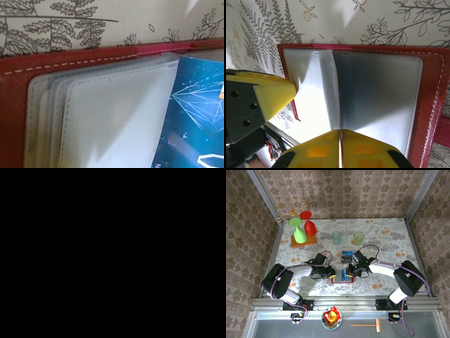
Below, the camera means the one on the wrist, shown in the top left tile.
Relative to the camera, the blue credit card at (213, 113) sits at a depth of 12.7cm.
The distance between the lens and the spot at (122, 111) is 9.9cm.
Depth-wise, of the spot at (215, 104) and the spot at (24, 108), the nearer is the spot at (24, 108).
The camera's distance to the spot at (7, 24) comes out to 6.3cm.
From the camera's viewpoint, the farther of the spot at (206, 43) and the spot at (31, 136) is the spot at (206, 43).
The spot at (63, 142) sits 8.1cm from the camera.
